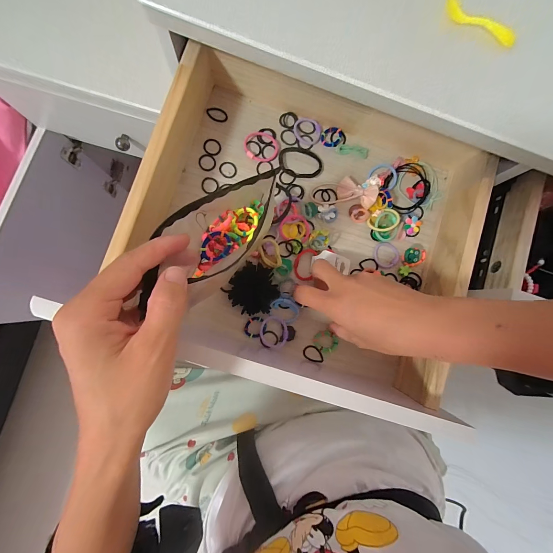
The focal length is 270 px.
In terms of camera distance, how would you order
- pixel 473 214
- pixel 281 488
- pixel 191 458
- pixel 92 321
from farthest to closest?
1. pixel 191 458
2. pixel 281 488
3. pixel 473 214
4. pixel 92 321

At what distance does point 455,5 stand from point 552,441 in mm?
752

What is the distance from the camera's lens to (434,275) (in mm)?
309

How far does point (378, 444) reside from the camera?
339 millimetres

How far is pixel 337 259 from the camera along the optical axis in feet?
1.043

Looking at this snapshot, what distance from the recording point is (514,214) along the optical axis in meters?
0.298

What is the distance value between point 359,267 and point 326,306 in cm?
10.1

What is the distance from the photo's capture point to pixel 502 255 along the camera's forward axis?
298 millimetres

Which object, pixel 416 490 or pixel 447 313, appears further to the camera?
pixel 416 490

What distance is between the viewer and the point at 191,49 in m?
0.265

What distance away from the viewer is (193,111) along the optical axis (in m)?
0.297

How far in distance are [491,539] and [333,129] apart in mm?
921

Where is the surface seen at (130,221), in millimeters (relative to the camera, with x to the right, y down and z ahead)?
(-136, -51, 249)

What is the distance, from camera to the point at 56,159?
0.539 meters

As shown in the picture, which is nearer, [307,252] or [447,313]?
[447,313]

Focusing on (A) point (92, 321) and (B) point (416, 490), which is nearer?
(A) point (92, 321)

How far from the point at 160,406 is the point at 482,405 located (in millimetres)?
825

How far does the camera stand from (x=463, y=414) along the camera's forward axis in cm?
72.0

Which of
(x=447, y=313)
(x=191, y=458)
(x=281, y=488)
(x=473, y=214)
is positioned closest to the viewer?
(x=447, y=313)

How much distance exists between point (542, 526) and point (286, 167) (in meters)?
0.837

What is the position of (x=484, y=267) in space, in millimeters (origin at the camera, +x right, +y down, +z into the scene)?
(246, -10, 316)

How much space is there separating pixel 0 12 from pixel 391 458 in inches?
31.93

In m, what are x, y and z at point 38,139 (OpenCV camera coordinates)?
(-0.442, -0.254, 0.497)
